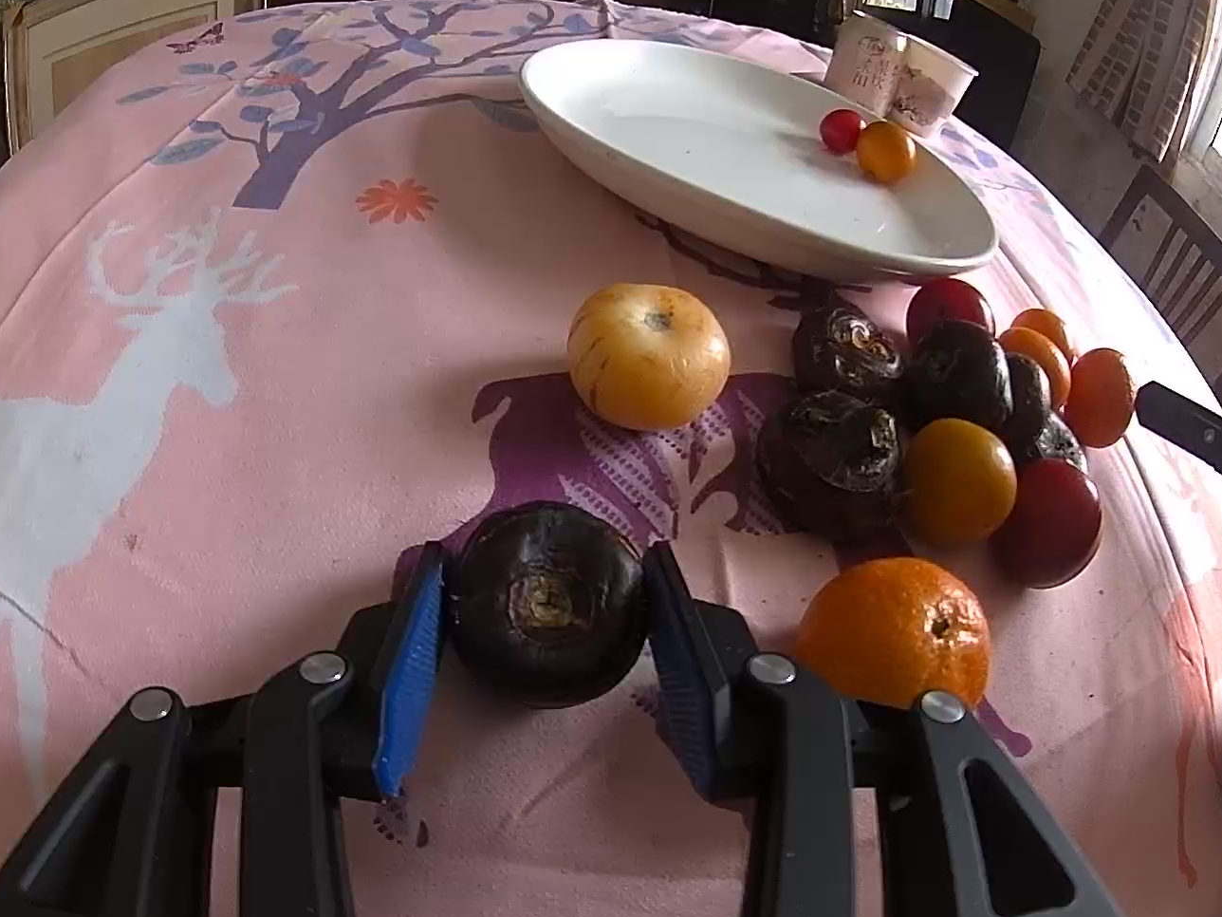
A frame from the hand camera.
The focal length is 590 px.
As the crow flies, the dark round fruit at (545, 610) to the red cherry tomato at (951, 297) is 188 millimetres.
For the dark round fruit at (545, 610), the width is 37 millimetres.
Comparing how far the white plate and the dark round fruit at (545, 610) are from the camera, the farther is the white plate.
